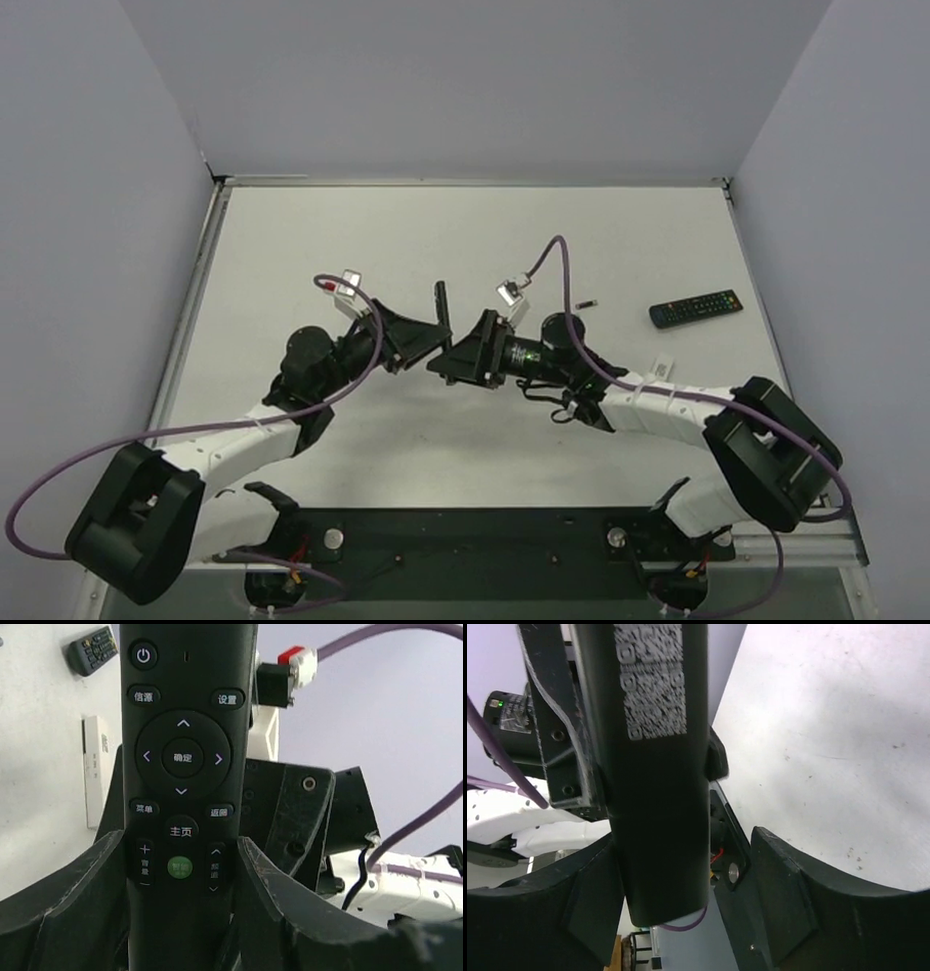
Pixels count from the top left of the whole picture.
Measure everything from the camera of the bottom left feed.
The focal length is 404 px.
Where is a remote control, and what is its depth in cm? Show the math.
Position in the image: (182, 751)
Edge pixels: (125, 814), (239, 814)
Apparent size = 239 - 125 = 114 px
Physical size ≈ 3.9 cm
Depth = focal length × physical size / apparent size = 404 × 3.9 / 114 = 13.8 cm
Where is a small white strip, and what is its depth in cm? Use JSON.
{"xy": [95, 777], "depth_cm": 51.3}
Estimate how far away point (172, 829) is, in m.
0.136
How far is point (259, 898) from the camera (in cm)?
8.8
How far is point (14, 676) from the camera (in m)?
0.413
